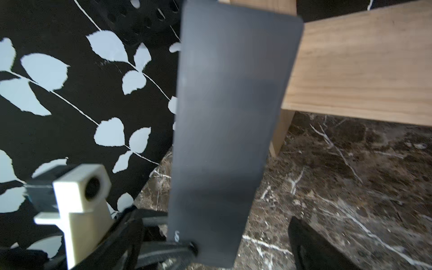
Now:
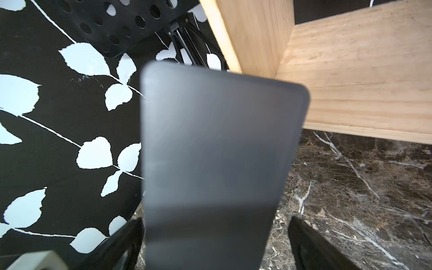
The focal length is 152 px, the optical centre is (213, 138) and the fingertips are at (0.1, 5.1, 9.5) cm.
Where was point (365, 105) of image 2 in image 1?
[346, 91]
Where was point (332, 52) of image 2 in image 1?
[325, 49]
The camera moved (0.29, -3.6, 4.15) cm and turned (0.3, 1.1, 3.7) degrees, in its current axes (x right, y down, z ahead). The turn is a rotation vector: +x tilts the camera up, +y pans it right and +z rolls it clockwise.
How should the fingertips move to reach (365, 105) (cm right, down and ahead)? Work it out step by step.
In image 1: (346, 91)
Lens distortion: small
Corrected for the turn = (346, 91) rotated by (-0.3, -1.1, -3.7) degrees = (338, 84)
Shift in x = 338 − 365 = -27 px
Pixels from centre = 338 − 213 = 125 px
Depth = (focal length × move right − pixels from centre × move ahead) / shift = (152 × 0.29 − 125 × 4.15) / (-27) = (44.08 − 518.75) / (-27) = -474.67 / (-27) = 17.6 cm
Right of the camera ≈ 17.7 cm
Down from the camera ≈ -3.6 cm
From the fingertips = (right, down, depth) − fingertips = (17.7, -3.6, 17.6) − (0.1, 5.1, 9.5) = (17.6, -8.7, 8.1) cm
Between the fingers? no
